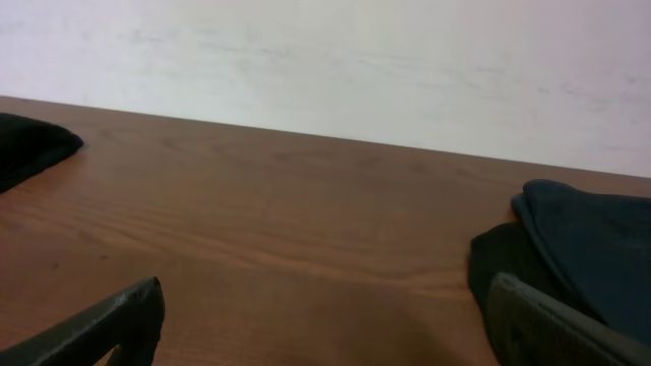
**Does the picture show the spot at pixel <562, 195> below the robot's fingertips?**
No.

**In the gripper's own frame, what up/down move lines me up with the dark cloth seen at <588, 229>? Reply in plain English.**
Move 11.9 centimetres down.

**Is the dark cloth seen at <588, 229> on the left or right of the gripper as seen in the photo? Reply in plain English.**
Right!

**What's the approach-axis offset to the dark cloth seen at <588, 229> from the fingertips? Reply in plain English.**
About 22.5 centimetres.

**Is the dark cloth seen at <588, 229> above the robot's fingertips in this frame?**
Yes.

